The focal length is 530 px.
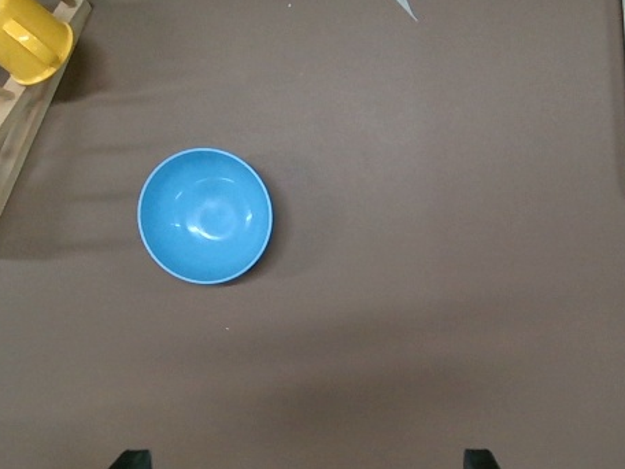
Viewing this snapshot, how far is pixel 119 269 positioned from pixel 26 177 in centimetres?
14.2

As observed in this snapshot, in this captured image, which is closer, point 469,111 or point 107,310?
point 469,111

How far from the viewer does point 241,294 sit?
588 millimetres

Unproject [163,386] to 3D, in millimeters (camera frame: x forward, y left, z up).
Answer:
(599, 167, -171)

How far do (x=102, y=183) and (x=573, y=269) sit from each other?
52.2 cm

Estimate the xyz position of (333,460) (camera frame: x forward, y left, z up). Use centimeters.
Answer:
(58.9, -2.4, -25.6)

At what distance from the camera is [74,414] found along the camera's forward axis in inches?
23.92

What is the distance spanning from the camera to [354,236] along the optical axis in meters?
0.576

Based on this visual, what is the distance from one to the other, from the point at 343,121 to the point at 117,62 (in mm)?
249

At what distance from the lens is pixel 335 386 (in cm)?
58.5

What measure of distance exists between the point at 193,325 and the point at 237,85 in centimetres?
26.5

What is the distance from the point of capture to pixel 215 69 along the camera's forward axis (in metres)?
0.578

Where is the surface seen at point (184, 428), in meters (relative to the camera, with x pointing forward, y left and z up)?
(0.599, 0.145, -0.220)

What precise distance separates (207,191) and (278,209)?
0.078 m

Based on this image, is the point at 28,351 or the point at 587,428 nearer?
the point at 587,428

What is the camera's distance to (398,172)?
570 mm

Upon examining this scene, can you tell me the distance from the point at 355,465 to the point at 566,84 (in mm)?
477

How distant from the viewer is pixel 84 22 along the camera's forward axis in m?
0.582

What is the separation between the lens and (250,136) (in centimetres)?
57.9

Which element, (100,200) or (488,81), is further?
(100,200)

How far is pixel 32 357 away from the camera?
0.608 metres
